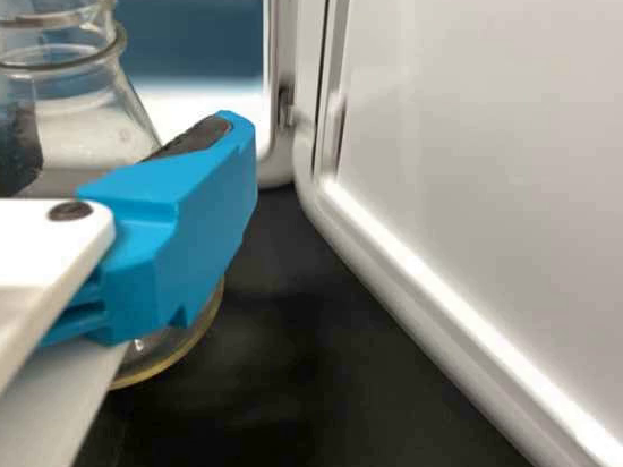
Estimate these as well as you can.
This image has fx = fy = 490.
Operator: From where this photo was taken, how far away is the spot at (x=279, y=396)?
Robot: About 8.1 inches.
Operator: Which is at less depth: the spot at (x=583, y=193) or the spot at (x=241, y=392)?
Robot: The spot at (x=583, y=193).
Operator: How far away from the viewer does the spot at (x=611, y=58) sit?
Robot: About 5.0 inches.
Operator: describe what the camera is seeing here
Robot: A blue-tipped gripper is at a clear glass flask on a dark surface, next to a white hinged door standing open on the right.
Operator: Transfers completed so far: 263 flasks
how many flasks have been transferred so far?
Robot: 263 flasks have been transferred so far.
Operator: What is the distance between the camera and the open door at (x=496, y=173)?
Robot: About 6.8 inches.
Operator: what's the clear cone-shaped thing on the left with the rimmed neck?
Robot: a glass conical flask
